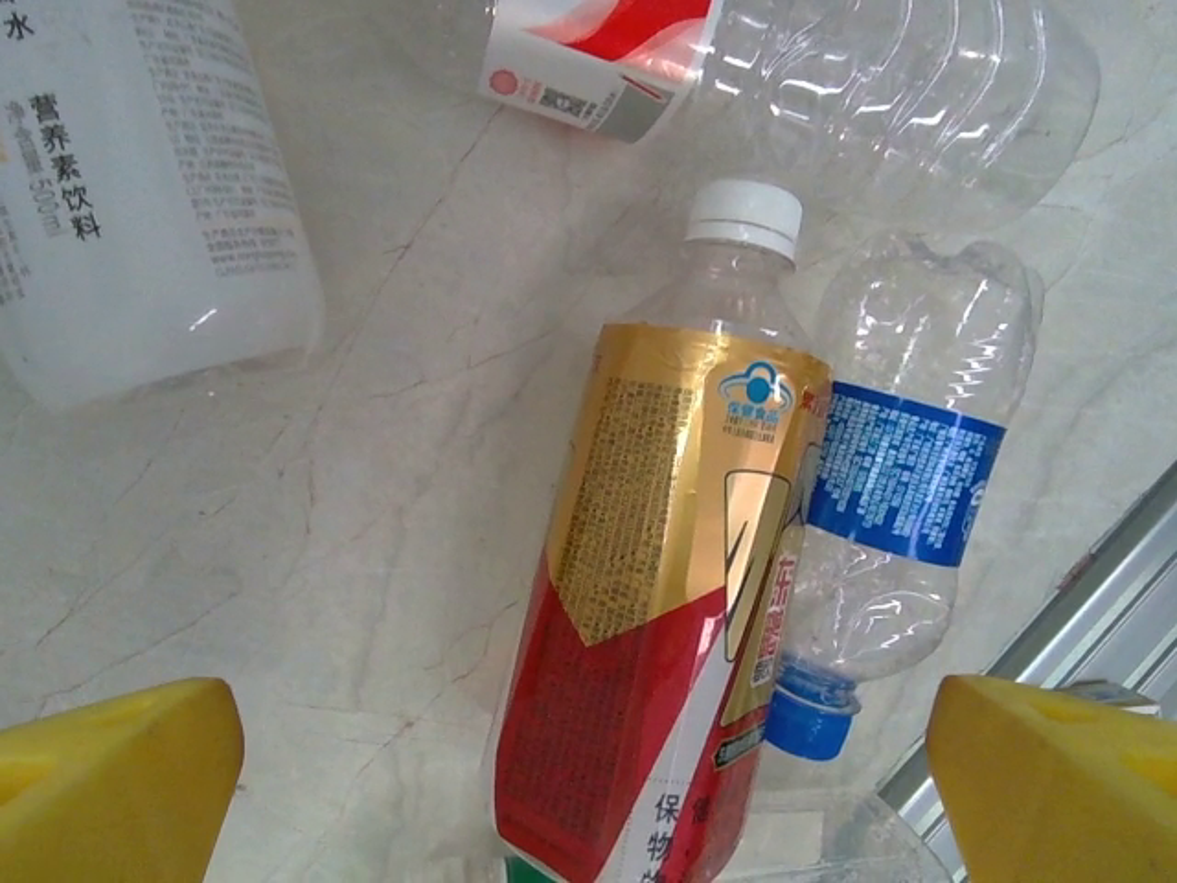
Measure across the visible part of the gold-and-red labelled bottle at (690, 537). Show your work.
Physical span ~ 5.5 cm
Opposite edges: (557, 505), (773, 558)
Span in the image = sqrt((773 - 557)**2 + (558 - 505)**2) = 222 px
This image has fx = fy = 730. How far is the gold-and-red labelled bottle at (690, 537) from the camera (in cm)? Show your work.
Distance from the camera = focal length * physical span / span in the image = 730 * 5.5 / 222 = 18.1 cm
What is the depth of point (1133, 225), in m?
0.262
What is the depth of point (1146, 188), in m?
0.261
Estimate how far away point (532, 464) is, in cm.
22.7
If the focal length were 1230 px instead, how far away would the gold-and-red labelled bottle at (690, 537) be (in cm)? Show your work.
Distance from the camera = focal length * physical span / span in the image = 1230 * 5.5 / 222 = 30.5 cm
